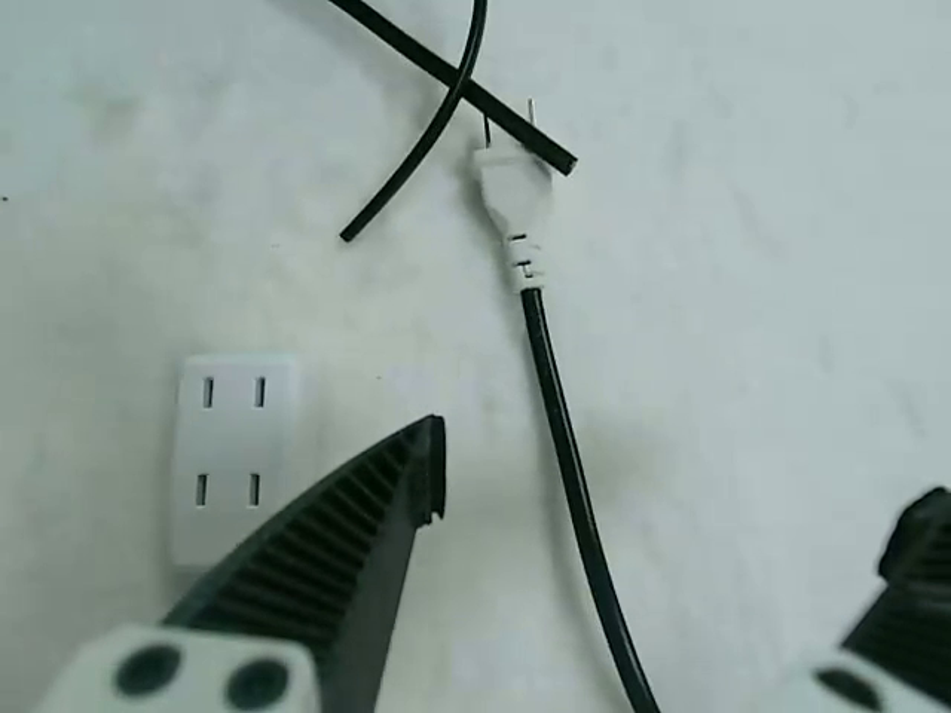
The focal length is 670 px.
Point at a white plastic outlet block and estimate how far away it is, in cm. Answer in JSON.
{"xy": [235, 453], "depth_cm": 15.0}
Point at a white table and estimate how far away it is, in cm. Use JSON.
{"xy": [773, 223], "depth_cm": 18.2}
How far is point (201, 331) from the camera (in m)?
0.181
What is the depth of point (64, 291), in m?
0.186
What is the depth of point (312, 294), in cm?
18.2
